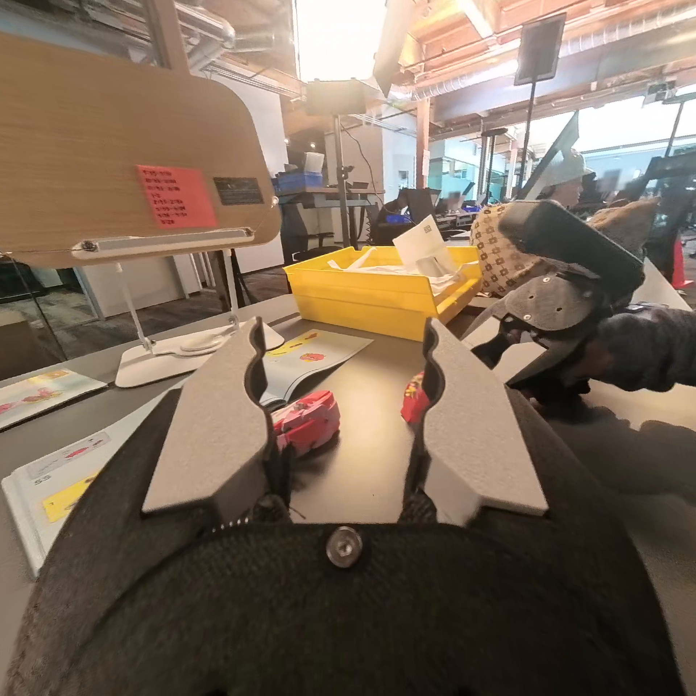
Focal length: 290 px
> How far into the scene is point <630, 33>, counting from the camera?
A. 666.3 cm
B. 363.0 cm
B.
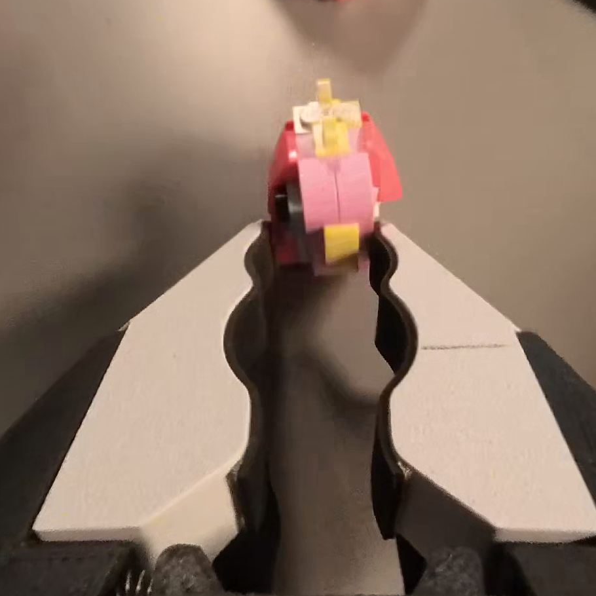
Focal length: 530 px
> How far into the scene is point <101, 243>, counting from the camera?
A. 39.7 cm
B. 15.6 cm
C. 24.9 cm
B.
